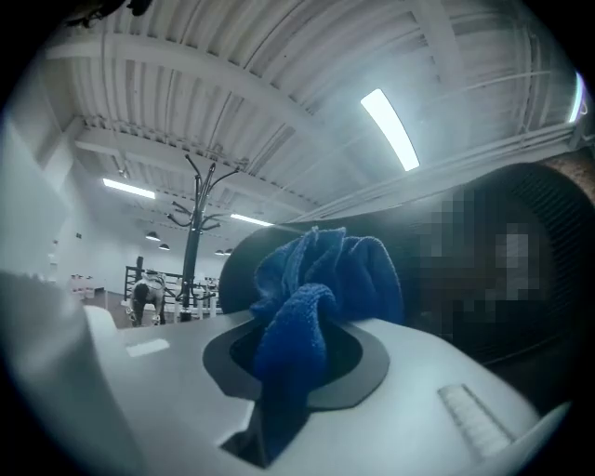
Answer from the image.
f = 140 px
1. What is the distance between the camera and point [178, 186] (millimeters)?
Around 2660 mm
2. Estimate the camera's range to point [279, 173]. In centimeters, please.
Around 251.1 cm
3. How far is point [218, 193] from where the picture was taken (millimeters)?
Around 3080 mm
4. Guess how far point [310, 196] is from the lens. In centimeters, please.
Around 328.5 cm
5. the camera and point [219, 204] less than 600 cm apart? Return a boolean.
True
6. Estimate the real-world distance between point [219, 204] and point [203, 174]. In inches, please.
Around 67.8 in
